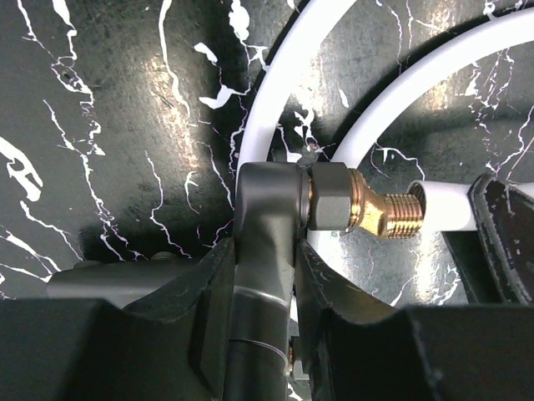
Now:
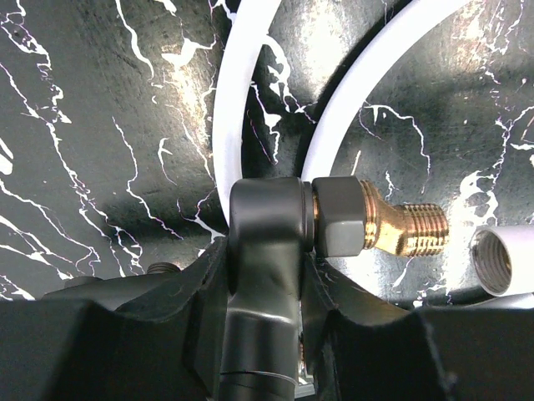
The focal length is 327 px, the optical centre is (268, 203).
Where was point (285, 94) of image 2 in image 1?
[308, 136]
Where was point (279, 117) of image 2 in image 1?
[300, 155]
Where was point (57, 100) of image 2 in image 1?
[95, 134]
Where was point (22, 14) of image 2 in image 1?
[74, 58]
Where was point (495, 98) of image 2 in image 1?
[486, 145]
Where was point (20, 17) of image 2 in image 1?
[71, 61]
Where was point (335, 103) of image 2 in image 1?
[354, 147]
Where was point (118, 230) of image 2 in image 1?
[137, 255]
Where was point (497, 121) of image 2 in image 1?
[487, 164]
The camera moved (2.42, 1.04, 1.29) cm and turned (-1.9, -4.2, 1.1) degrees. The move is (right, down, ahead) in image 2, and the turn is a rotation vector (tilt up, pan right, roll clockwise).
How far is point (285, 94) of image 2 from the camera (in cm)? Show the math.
In image 1: (308, 136)
Lens distortion: small
Corrected for the turn = (308, 136) rotated by (1.9, 4.2, -1.1) degrees = (332, 123)
Parallax in x = 332 - 285 = 47 px
Pixels from centre = 332 - 268 = 64 px
Depth = (focal length · move right - pixels from centre · move ahead) / parallax = (327 · 2.42 - 64 · 1.29) / 47 = (791.34 - 82.56) / 47 = 708.78 / 47 = 15.1 cm
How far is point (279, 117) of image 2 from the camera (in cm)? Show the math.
In image 1: (300, 155)
Lens distortion: small
Corrected for the turn = (300, 155) rotated by (1.9, 4.2, -1.1) degrees = (324, 142)
Parallax in x = 324 - 279 = 45 px
Pixels from centre = 324 - 268 = 56 px
Depth = (focal length · move right - pixels from centre · move ahead) / parallax = (327 · 2.42 - 56 · 1.29) / 45 = (791.34 - 72.24) / 45 = 719.1 / 45 = 16.0 cm
